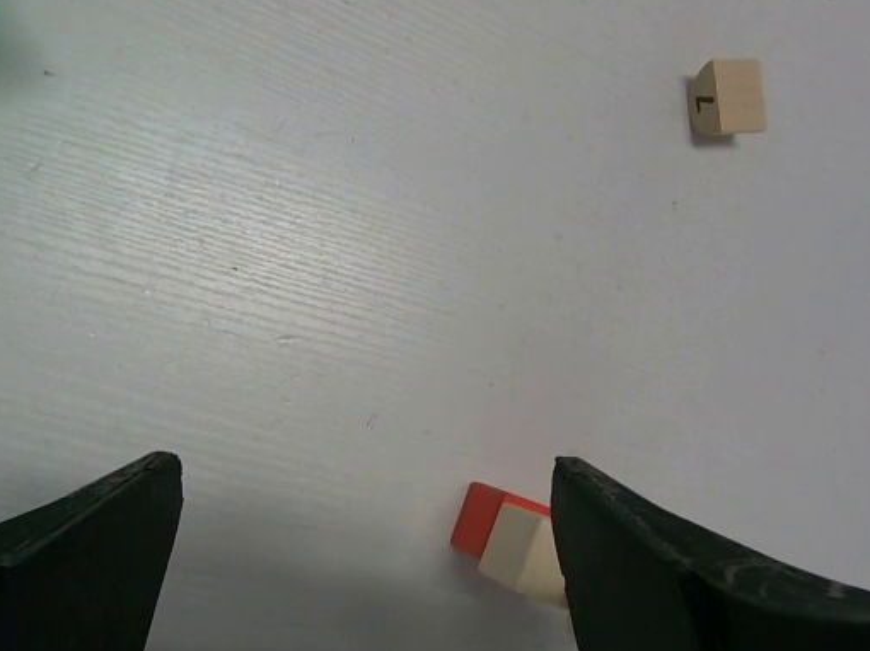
Left or right of the gripper: the beige cube located at (x=727, y=106)? Tell me briefly.
Answer:
Hmm, right.
Report the distance the beige cube located at (x=727, y=106) lies ahead of the fingertips along the gripper's heading. (in centimeters) Tell me briefly.
Answer:
Estimated 22.5 cm.
